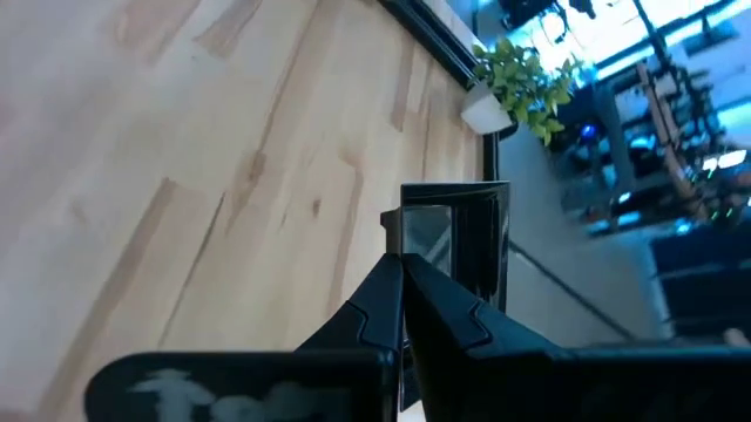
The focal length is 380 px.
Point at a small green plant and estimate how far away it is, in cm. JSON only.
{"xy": [530, 89], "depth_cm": 53.7}
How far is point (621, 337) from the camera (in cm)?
329.9
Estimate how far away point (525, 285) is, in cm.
241.4
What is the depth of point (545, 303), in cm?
252.6
